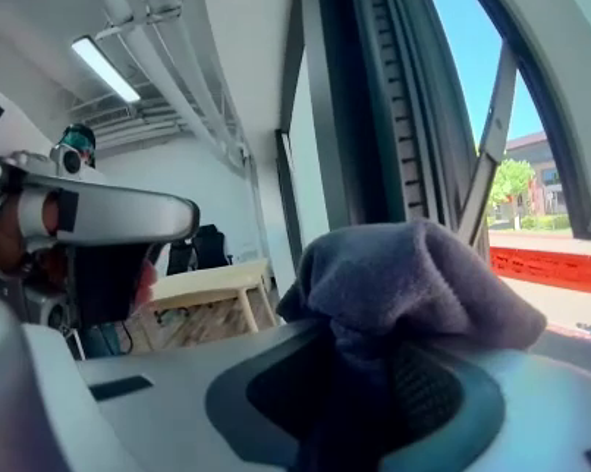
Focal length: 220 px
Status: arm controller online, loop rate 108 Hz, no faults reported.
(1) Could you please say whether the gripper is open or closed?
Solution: Closed, gripping something
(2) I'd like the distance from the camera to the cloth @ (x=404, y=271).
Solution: 7.7 centimetres
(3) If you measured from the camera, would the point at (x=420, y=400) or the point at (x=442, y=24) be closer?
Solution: the point at (x=420, y=400)
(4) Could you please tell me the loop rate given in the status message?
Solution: The loop rate is 108 Hz.
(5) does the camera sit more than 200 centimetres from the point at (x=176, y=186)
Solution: yes
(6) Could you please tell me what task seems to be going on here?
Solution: Wiping or cleaning near a window
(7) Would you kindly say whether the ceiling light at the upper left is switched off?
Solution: No, the ceiling light is lit.
